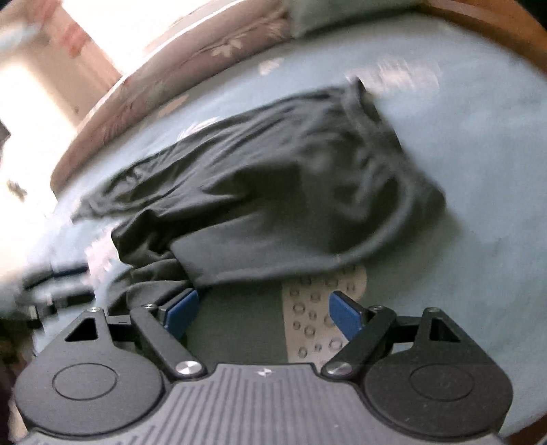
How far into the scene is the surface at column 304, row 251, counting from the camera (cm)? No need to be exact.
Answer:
It's 20 centimeters away.
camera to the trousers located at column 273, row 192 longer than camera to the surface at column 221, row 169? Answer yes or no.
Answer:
no
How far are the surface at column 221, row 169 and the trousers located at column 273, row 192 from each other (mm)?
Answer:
124 millimeters
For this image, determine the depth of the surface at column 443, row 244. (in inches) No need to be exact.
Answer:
The camera is 6 inches from the surface at column 443, row 244.
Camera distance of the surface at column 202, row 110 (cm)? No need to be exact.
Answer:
Close to 55 centimeters.
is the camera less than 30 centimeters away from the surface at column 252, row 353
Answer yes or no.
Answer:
yes
